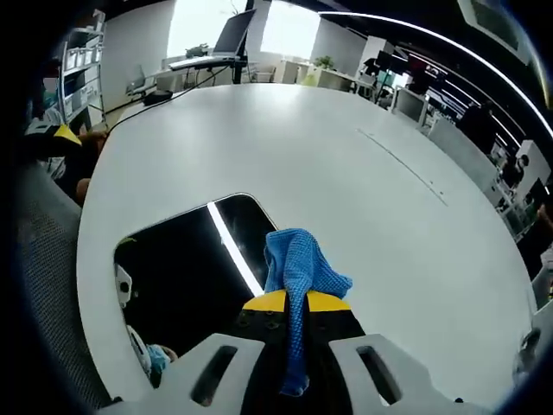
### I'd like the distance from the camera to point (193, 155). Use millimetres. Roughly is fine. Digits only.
222

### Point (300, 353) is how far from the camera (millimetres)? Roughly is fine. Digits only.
71

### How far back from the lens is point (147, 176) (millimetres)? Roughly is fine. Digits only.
181

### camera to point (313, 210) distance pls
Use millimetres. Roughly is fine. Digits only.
193

